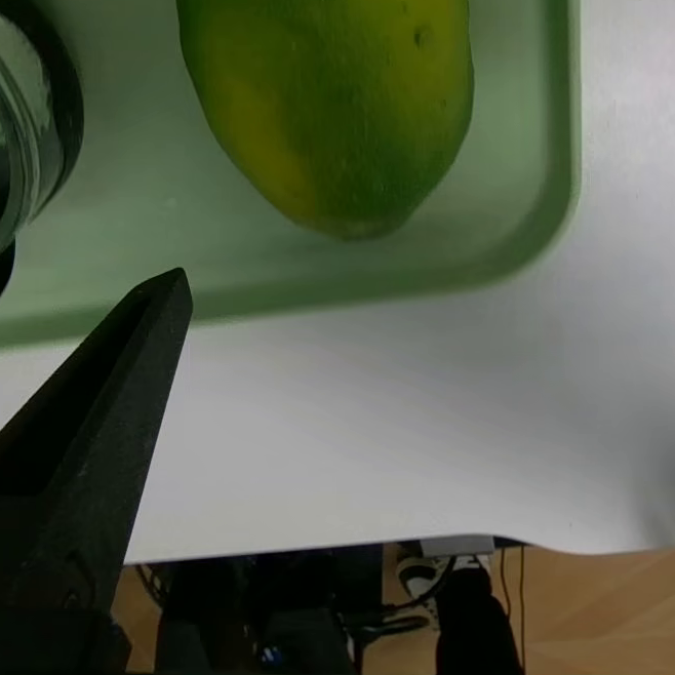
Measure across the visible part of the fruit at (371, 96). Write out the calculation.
Real size: about 5.8 cm
Edge pixels: (198, 96), (473, 96)
Apparent size = 473 - 198 = 275 px
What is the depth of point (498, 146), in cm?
19.7
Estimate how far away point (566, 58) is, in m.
0.18
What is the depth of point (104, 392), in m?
0.09
